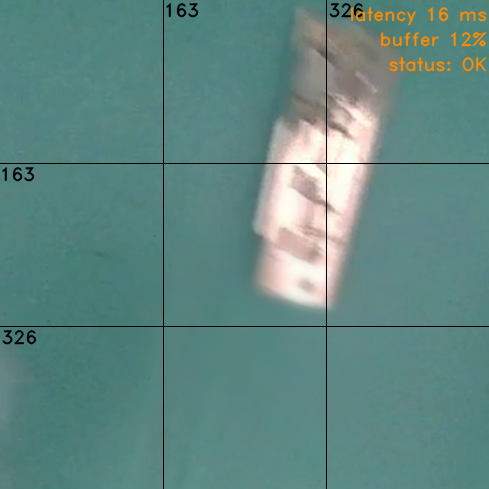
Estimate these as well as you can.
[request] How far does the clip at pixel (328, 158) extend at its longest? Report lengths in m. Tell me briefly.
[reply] Roughly 0.10 meters.
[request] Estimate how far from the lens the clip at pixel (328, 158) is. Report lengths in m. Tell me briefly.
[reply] 0.25 meters.
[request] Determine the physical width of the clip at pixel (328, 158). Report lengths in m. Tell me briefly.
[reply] 0.04 meters or so.
